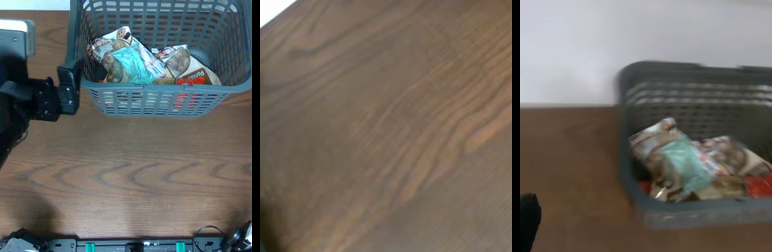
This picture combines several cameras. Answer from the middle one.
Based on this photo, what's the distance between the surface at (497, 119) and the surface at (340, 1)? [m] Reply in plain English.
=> The distance is about 0.298 m.
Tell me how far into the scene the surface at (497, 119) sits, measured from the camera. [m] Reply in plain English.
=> Maybe 0.474 m.
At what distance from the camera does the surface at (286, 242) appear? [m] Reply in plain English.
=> That's 0.507 m.
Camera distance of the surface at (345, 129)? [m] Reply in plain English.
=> 0.523 m.
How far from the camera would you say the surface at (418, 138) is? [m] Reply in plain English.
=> About 0.494 m.
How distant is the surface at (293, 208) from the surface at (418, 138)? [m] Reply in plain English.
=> That's roughly 0.201 m.
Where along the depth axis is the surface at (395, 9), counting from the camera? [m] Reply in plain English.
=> Around 0.546 m.
